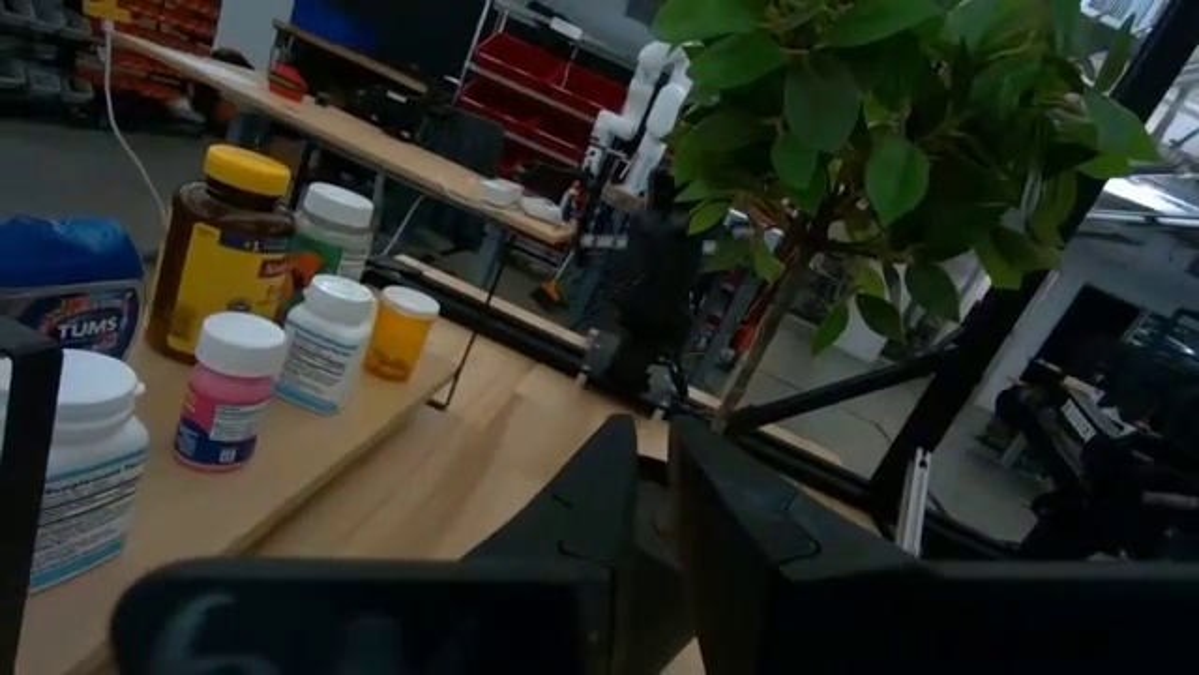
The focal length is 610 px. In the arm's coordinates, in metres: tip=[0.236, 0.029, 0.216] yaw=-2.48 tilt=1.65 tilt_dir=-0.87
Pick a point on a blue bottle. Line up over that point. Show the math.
Blue bottle: at (68, 282)
Where the gripper would land: below the picture
Gap right in the picture: about -0.247 m
Gap up in the picture: about 0.183 m
Picture right, in the arm's axes = (cos(yaw), sin(yaw)) = (cos(-2.48), sin(-2.48)) = (-0.789, -0.614)
Picture up, in the arm's axes = (-sin(yaw), cos(yaw)) = (0.614, -0.789)
Move = gap right * picture right + gap up * picture up = -0.247 * (-0.789, -0.614) + 0.183 * (0.614, -0.789) = (0.307, 0.007) m
Goal = tip + move = (0.236, 0.029) + (0.307, 0.007) = (0.543, 0.036) m
Distance to move = sqrt(0.307^2 + 0.007^2) = 0.307 m
Lined up before the move (within 0.02 m)? 0.307 >= 0.02, so no
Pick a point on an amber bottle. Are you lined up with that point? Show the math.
Amber bottle: at (222, 254)
Where the gripper would land: below the picture
Gap right in the picture: about -0.228 m
Gap up in the picture: about 0.267 m
Picture right, in the arm's axes = (cos(yaw), sin(yaw)) = (cos(-2.48), sin(-2.48)) = (-0.789, -0.614)
Picture up, in the arm's axes = (-sin(yaw), cos(yaw)) = (0.614, -0.789)
Move = gap right * picture right + gap up * picture up = -0.228 * (-0.789, -0.614) + 0.267 * (0.614, -0.789) = (0.344, -0.071) m
Goal = tip + move = (0.236, 0.029) + (0.344, -0.071) = (0.580, -0.042) m
Distance to move = sqrt(0.344^2 + (-0.071)^2) = 0.351 m
Lined up (within 0.02 m)? 0.351 >= 0.02, so no
